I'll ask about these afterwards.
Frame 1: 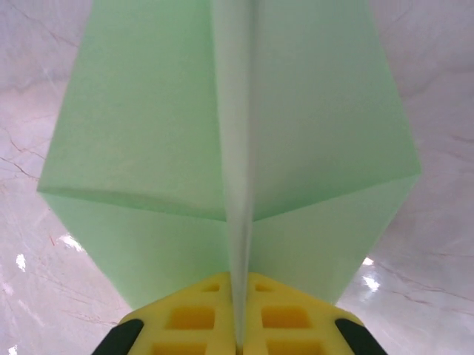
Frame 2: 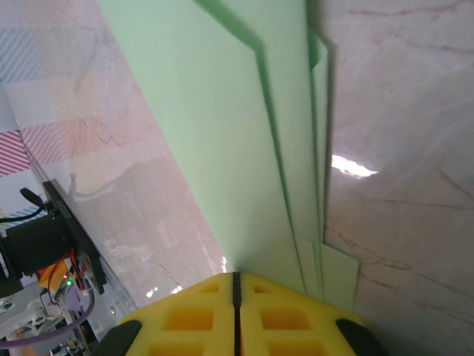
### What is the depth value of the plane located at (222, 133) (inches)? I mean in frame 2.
3.0 inches

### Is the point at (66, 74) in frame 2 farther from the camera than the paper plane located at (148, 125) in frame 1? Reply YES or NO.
YES

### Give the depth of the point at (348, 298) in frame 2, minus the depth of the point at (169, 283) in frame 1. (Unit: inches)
-1.1 inches

